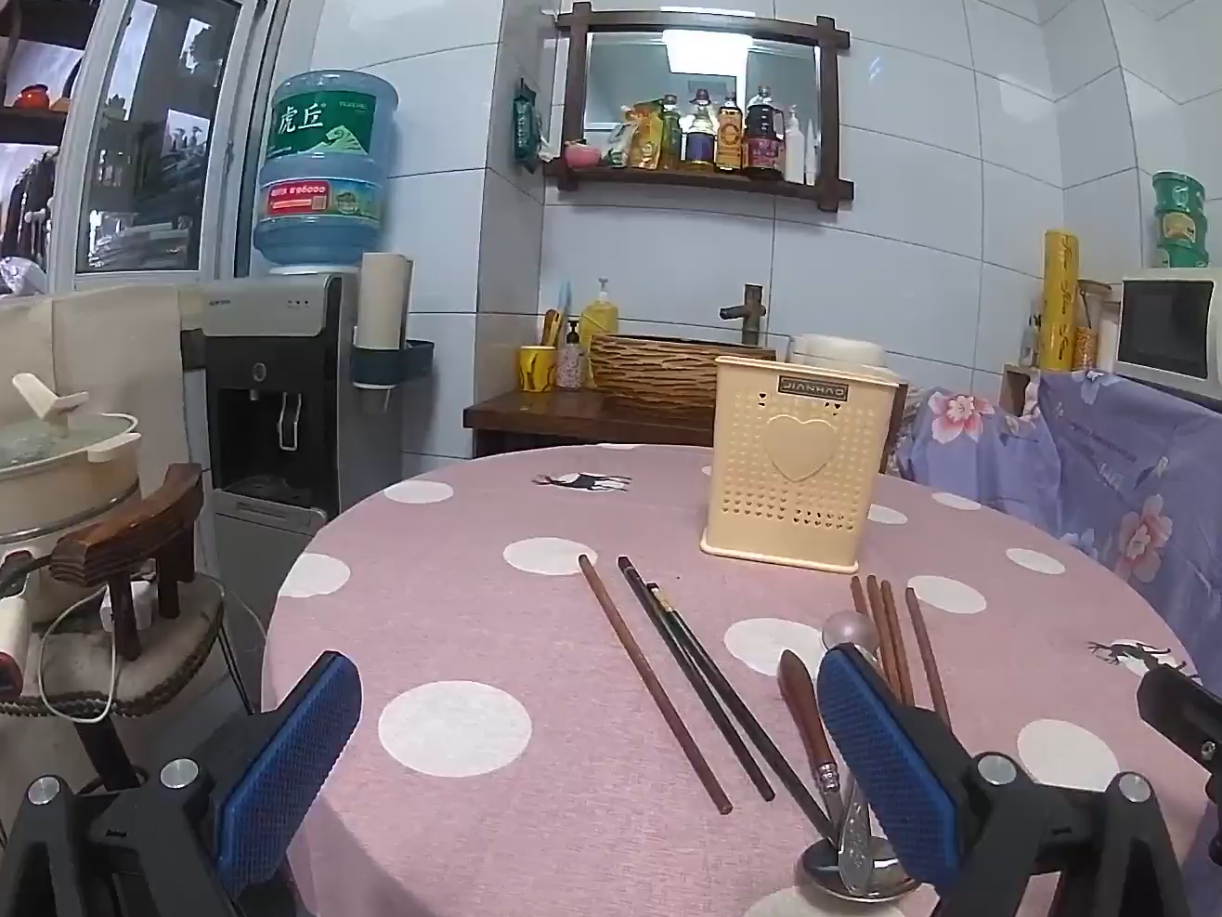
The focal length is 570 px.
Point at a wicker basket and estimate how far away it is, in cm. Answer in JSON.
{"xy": [651, 371], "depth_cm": 102.1}
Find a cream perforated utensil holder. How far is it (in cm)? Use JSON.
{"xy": [800, 434], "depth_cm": 40.7}
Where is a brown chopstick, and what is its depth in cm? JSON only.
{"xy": [589, 572], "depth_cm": 40.2}
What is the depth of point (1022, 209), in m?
1.09
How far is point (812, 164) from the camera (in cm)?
116.5
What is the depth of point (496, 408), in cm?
107.2
